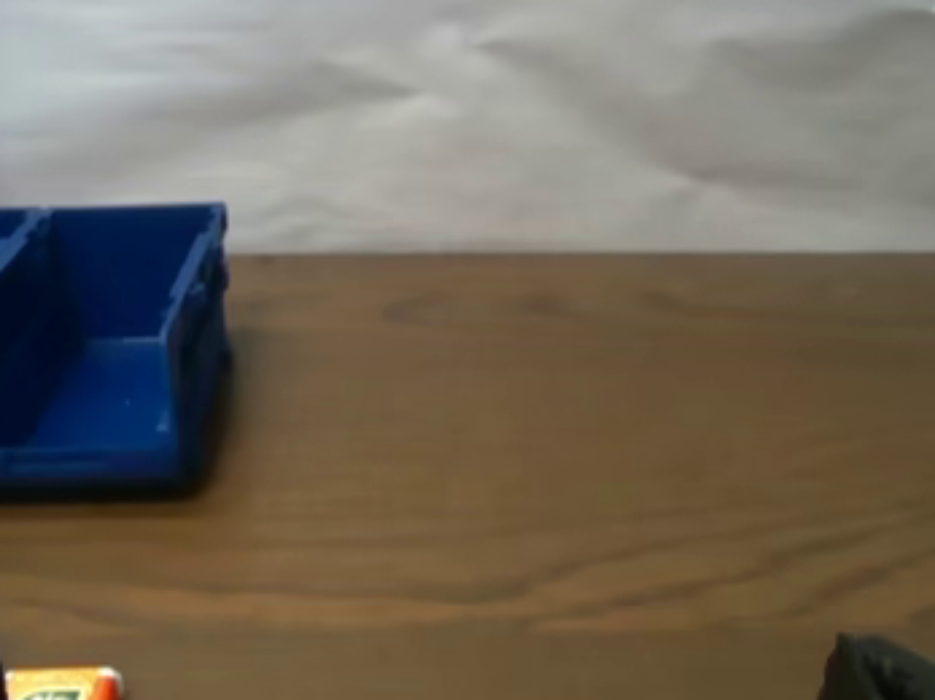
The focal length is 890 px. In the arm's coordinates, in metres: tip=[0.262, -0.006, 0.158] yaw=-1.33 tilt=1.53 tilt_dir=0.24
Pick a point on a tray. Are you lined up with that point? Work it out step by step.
Tray: pixel (76, 456)
Where the gripper would land if lowered vertically: below the image
Error right in the image ≈ -0.146 m
Error up in the image ≈ 0.221 m
Image right, in the arm's axes = (cos(yaw), sin(yaw)) = (cos(-1.33), sin(-1.33)) = (0.238, -0.971)
Image up, in the arm's axes = (-sin(yaw), cos(yaw)) = (0.971, 0.238)
Move = error right × image right + error up × image up = -0.146 × (0.238, -0.971) + 0.221 × (0.971, 0.238) = (0.180, 0.194) m
New position = tip + move = (0.262, -0.006) + (0.180, 0.194) = (0.442, 0.188) m
Length of the move = √(0.180² + 0.194²) = 0.265 m
Lined up (within 0.02 m)? 0.265 ≥ 0.02, so no
